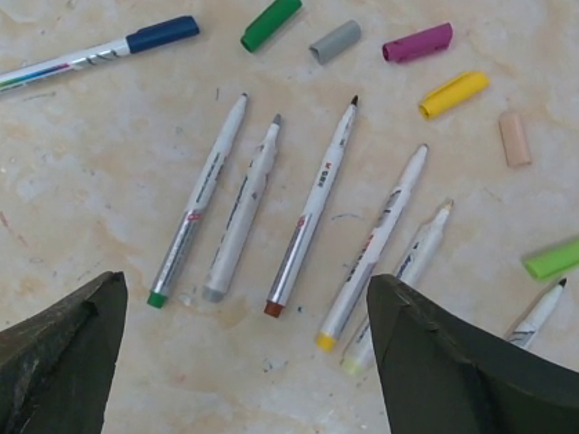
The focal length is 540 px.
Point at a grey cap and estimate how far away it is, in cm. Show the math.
Location: (343, 38)
Edge pixels: (315, 56), (358, 27)
Span in the image = sqrt((358 - 315)^2 + (56 - 27)^2) = 52 px
True span ≈ 3.2 cm
Distance from the camera = focal length * true span / span in the image = 540 * 3.2 / 52 = 33.2 cm
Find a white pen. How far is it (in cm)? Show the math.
Location: (350, 293)
Edge pixels: (322, 348), (423, 146)
Span in the image = sqrt((423 - 322)^2 + (348 - 146)^2) = 226 px
True span ≈ 12.8 cm
Distance from the camera = focal length * true span / span in the image = 540 * 12.8 / 226 = 30.6 cm
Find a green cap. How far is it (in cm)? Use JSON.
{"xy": [556, 260], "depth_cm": 30.0}
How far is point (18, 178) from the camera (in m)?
0.31
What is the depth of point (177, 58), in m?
0.32
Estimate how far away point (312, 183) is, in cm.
31.2
